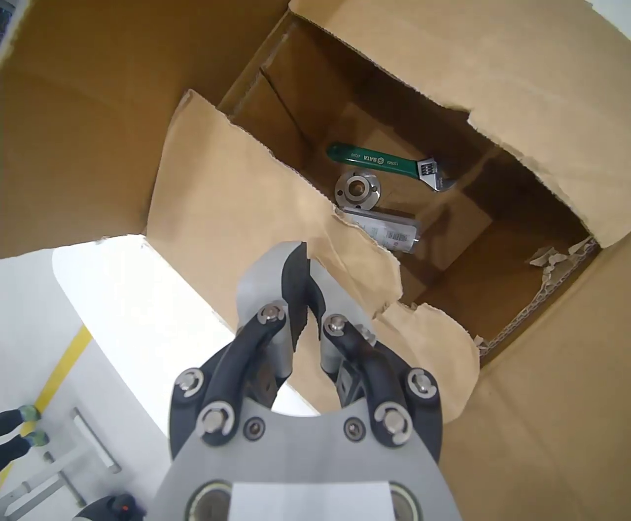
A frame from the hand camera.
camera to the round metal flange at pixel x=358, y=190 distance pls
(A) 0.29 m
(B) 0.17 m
(A) 0.29 m
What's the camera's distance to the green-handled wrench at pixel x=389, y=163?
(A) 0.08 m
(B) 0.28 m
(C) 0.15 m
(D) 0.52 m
(B) 0.28 m
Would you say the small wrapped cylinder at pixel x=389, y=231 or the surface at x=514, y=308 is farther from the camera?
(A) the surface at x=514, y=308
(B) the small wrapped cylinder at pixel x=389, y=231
(B) the small wrapped cylinder at pixel x=389, y=231
